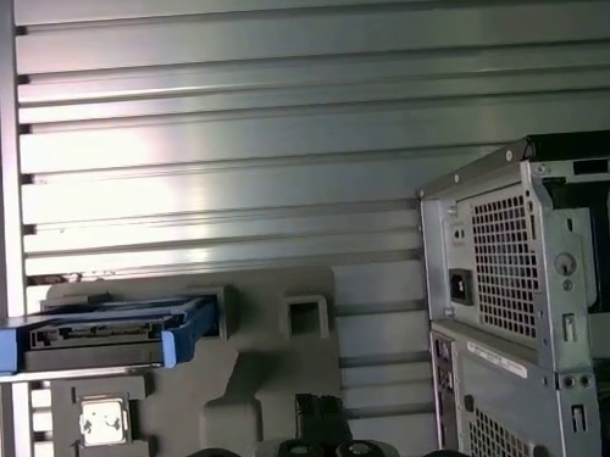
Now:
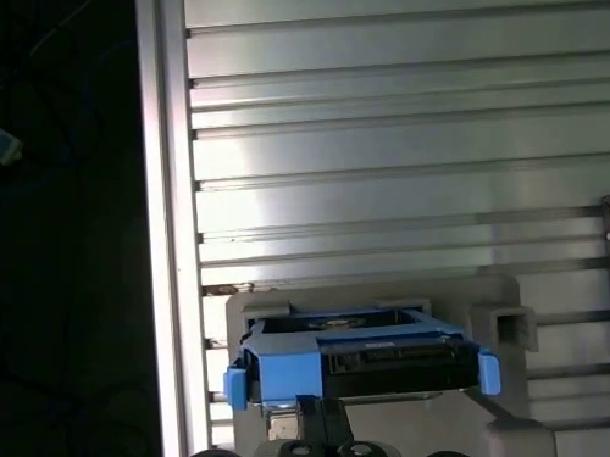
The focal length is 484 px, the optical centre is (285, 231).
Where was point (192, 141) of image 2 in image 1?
[19, 136]
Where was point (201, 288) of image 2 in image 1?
[26, 278]
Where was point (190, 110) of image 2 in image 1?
[18, 105]
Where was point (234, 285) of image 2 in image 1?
[62, 275]
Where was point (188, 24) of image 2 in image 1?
[20, 22]
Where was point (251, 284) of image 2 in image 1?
[79, 274]
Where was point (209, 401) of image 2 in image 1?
[31, 389]
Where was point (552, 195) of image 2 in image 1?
[369, 188]
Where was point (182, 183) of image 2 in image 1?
[8, 176]
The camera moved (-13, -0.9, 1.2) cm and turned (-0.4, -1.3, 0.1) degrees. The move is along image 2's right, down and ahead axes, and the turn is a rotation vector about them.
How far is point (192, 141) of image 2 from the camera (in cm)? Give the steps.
Same point in image 1: (19, 136)
Lens distortion: small
Corrected for the turn = (19, 136) rotated by (0.4, 1.3, -0.1) degrees = (33, 134)
Parallax in x = 33 − 192 = -159 px
Pixels from centre = 33 − 285 = -252 px
Depth = (focal length × move right − pixels from centre × move ahead) ÷ parallax = (484 × (-13) − (-252) × 1.2) ÷ (-159) = (-6292 − (-302.4)) ÷ (-159) = -5989.6 ÷ (-159) = 37.7 cm
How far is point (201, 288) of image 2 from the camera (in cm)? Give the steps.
Same point in image 1: (26, 278)
Lens distortion: small
Corrected for the turn = (26, 278) rotated by (0.4, 1.3, -0.1) degrees = (40, 274)
Parallax in x = 40 − 201 = -161 px
Pixels from centre = 40 − 285 = -245 px
Depth = (focal length × move right − pixels from centre × move ahead) ÷ parallax = (484 × (-13) − (-245) × 1.2) ÷ (-161) = (-6292 − (-294)) ÷ (-161) = -5998 ÷ (-161) = 37.3 cm
